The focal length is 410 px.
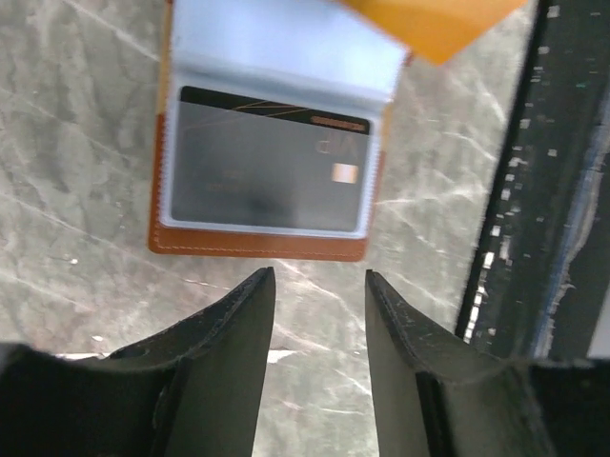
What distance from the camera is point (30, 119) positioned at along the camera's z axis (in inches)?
6.34

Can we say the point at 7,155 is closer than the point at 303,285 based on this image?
Yes

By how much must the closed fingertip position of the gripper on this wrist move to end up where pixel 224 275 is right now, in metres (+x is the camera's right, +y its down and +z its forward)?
(-0.043, 0.004, 0.048)

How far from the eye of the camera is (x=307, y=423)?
23.2 centimetres

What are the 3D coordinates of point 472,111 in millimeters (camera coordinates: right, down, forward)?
(91, -63, 217)

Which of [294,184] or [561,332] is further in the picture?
[561,332]

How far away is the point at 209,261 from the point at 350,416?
12.8 cm

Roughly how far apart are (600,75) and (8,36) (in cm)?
29.7

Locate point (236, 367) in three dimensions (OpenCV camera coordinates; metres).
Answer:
(-0.016, 0.033, 0.100)

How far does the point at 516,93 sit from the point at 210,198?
0.177 metres

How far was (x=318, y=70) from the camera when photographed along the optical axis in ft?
0.571

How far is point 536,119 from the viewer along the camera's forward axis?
9.03 inches

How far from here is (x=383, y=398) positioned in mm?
104

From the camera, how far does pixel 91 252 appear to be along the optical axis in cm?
17.8

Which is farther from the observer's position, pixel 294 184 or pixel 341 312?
pixel 341 312

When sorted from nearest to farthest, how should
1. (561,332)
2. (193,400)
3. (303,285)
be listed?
1. (193,400)
2. (303,285)
3. (561,332)

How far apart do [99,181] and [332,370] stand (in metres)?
0.150

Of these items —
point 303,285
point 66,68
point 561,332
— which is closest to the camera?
point 66,68

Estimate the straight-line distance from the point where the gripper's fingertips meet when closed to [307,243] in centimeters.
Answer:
4.8

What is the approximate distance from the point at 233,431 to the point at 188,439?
0.031 metres

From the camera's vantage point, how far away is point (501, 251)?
244 mm

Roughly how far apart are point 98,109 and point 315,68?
0.287 feet

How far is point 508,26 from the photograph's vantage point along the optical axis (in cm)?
21.1

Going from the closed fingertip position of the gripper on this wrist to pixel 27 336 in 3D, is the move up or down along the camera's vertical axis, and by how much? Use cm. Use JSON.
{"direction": "down", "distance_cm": 2.7}

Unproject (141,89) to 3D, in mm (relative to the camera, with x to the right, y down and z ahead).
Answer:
(-65, -55, 169)

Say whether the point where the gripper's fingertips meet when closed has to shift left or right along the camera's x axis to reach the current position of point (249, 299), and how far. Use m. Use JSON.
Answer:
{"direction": "left", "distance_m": 0.020}

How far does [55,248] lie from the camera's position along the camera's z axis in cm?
17.4
